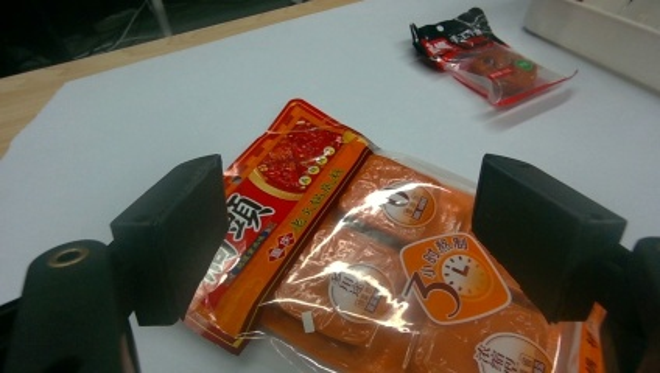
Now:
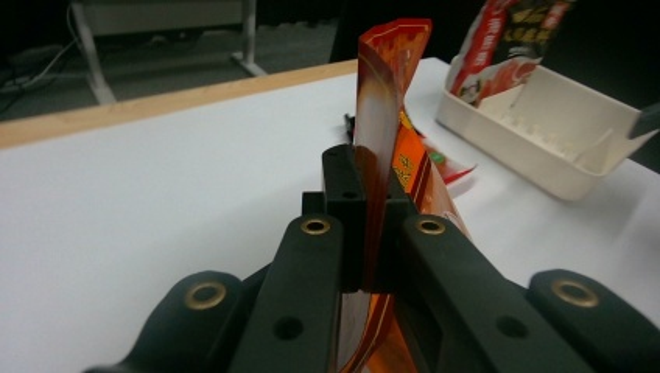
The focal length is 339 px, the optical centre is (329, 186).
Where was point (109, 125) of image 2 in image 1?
[169, 54]
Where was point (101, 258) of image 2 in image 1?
[165, 172]
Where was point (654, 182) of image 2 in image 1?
out of view
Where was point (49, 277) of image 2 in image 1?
[120, 187]
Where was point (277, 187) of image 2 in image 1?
[337, 104]
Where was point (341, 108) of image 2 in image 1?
[407, 22]
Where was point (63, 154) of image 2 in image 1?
[128, 81]
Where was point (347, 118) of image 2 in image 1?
[415, 29]
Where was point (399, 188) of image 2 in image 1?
on the gripper
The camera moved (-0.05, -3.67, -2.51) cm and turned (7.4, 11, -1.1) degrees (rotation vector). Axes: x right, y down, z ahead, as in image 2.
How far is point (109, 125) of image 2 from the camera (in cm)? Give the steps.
Same point in image 1: (169, 54)
Lens distortion: small
Corrected for the turn = (169, 54) rotated by (-7.4, -11, 1.1) degrees = (92, 86)
Parallax in y = 86 - 125 = -39 px
Pixels from centre = 86 - 186 = -100 px
Depth = (focal length * move down - pixels from centre * move ahead) / parallax = (339 * (-3.67) - (-100) * (-2.51)) / (-39) = (-1244.13 - 251) / (-39) = -1495.13 / (-39) = 38.3 cm
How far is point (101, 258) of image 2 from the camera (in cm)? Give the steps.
Same point in image 1: (165, 172)
Lens distortion: small
Corrected for the turn = (165, 172) rotated by (-7.4, -11, 1.1) degrees = (75, 213)
Parallax in y = 213 - 258 = -45 px
Pixels from centre = 213 - 186 = 27 px
Depth = (focal length * move down - pixels from centre * move ahead) / parallax = (339 * (-3.67) - 27 * (-2.51)) / (-45) = (-1244.13 - (-67.77)) / (-45) = -1176.36 / (-45) = 26.1 cm
